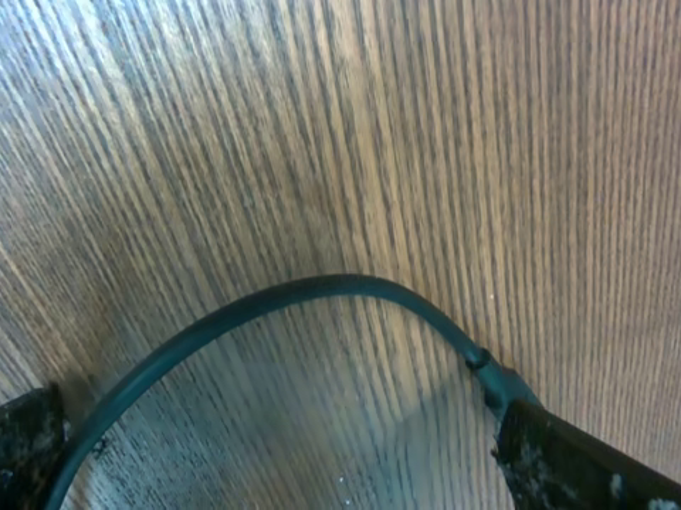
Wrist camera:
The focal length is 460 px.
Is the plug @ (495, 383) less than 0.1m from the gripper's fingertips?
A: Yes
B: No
A
